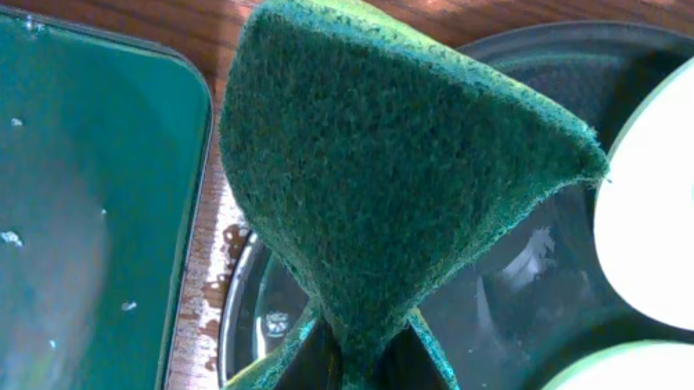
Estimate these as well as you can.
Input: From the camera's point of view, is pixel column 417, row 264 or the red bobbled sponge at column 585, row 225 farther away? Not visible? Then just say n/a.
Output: n/a
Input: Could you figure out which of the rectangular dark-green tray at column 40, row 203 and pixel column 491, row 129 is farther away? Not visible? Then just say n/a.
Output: the rectangular dark-green tray at column 40, row 203
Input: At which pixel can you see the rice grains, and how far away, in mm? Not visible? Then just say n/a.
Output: n/a
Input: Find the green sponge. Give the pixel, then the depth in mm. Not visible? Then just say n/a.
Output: column 387, row 163, 73 mm
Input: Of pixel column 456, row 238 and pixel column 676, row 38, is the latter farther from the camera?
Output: yes
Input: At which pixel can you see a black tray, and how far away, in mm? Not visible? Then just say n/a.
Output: column 524, row 300, 265 mm
